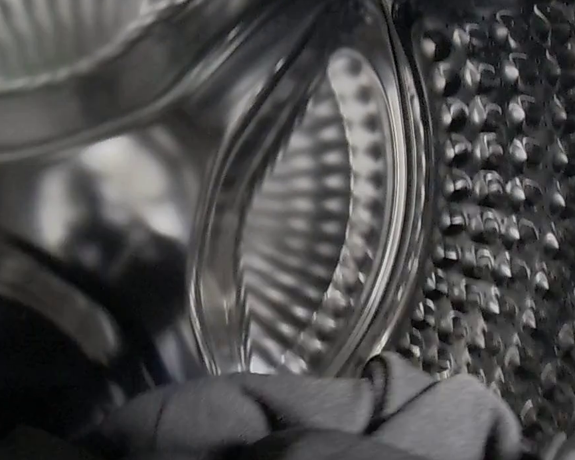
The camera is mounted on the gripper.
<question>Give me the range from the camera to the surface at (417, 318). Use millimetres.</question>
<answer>Approximately 301 mm</answer>
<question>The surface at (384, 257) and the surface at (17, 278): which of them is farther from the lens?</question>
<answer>The surface at (384, 257)</answer>
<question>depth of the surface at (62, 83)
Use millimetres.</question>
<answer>Approximately 140 mm</answer>
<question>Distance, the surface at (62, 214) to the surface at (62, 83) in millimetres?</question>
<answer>Approximately 65 mm</answer>
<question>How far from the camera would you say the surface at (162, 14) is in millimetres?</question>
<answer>Approximately 167 mm</answer>
